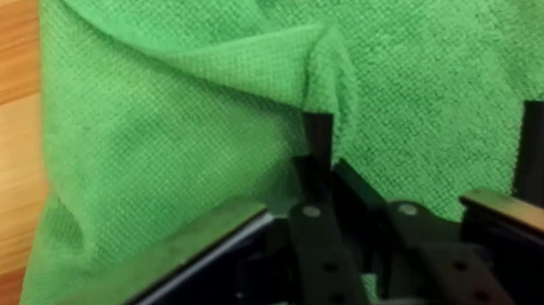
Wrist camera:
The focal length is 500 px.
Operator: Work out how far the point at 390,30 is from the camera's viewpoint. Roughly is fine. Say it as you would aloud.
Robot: Seven inches.
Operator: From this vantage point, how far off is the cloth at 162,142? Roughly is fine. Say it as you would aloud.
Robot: Seven inches.
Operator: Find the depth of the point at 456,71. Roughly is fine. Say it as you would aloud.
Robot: Seven inches.
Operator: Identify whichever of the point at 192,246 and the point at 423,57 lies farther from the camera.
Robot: The point at 423,57.
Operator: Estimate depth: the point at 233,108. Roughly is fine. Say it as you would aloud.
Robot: Seven inches.
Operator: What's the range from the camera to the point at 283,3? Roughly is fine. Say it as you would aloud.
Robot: Seven inches.
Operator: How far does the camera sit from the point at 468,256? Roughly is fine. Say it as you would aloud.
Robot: Four inches.
